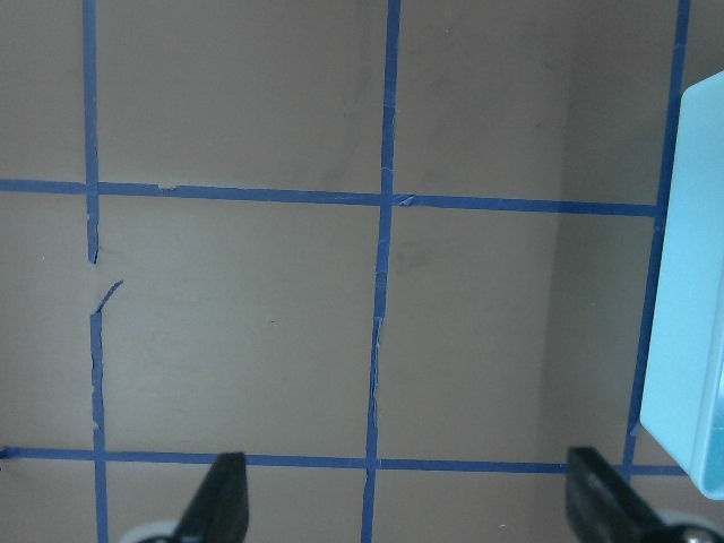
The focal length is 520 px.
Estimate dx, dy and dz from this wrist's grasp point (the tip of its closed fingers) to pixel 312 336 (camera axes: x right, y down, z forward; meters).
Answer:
(-0.060, 0.000, 0.300)

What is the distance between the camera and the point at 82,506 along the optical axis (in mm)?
481

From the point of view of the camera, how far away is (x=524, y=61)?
1.402 feet

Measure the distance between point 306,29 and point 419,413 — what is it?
1.119 ft

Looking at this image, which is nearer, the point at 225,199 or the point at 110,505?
the point at 225,199

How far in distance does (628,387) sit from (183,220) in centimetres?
42.0

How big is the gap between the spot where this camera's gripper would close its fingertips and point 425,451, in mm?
340

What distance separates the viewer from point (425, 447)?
0.478 meters

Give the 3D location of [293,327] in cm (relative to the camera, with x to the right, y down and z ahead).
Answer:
(-6.6, 5.2, 45.8)

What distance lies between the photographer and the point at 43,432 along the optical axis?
46.9cm

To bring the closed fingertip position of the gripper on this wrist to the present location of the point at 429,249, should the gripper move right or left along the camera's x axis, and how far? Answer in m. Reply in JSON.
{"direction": "right", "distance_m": 0.041}

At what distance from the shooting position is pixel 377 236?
1.467 ft

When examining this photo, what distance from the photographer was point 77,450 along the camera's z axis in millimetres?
472

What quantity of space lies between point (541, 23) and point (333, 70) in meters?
0.173

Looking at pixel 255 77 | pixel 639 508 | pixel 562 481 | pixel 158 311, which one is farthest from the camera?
pixel 562 481

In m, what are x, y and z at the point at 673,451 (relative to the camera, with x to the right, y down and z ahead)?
(0.246, 0.149, 0.421)

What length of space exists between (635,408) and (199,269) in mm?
409

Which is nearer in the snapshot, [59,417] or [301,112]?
[301,112]

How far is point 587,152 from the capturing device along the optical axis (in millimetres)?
440

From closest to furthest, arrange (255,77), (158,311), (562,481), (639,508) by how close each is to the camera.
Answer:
(639,508) < (255,77) < (158,311) < (562,481)

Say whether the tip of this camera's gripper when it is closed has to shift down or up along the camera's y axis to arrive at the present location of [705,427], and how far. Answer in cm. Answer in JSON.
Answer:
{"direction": "down", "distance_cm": 5.7}

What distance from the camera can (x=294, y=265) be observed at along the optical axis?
450 mm

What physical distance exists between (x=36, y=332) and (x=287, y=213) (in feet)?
0.799

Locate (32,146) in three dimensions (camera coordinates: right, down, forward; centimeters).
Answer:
(-27.8, -10.0, 42.9)

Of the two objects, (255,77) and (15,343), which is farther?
(15,343)

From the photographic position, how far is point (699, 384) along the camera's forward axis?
39.6 centimetres

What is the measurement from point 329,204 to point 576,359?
25.9 centimetres
